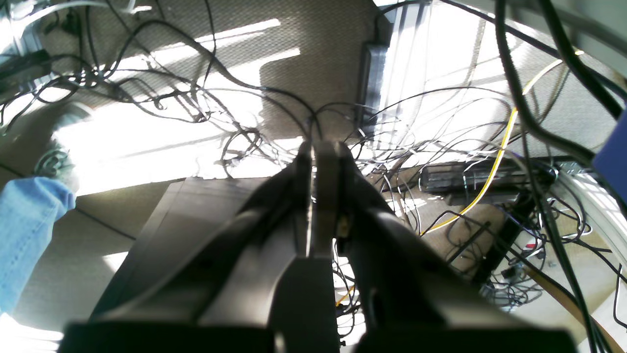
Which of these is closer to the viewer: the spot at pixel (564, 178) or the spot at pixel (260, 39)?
The spot at pixel (260, 39)
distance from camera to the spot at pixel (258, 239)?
About 0.077 m
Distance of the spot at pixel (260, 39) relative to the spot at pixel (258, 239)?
About 0.604 m
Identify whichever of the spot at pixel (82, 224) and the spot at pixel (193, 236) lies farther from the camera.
The spot at pixel (82, 224)
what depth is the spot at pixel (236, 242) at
About 0.070 m
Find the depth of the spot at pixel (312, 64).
About 0.607 m
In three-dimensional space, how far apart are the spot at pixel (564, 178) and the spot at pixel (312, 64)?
About 0.758 m
